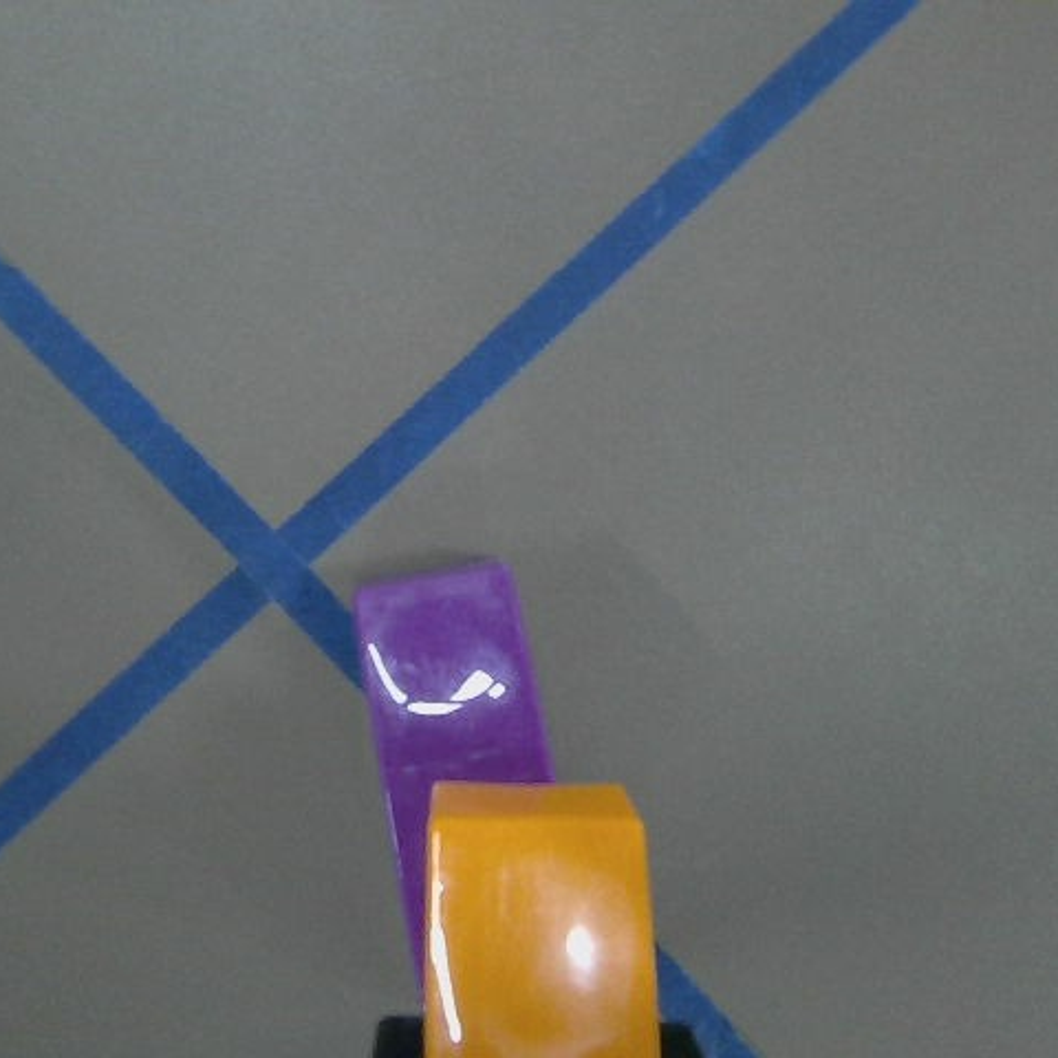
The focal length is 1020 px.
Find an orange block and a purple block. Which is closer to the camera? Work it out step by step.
Orange block: at (541, 937), depth: about 13.8 cm
Purple block: at (446, 666), depth: about 19.3 cm
Comparison: 13.8 < 19.3
Closer to the camera: orange block
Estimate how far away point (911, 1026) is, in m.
0.23
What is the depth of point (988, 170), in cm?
21.7
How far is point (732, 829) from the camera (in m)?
0.22
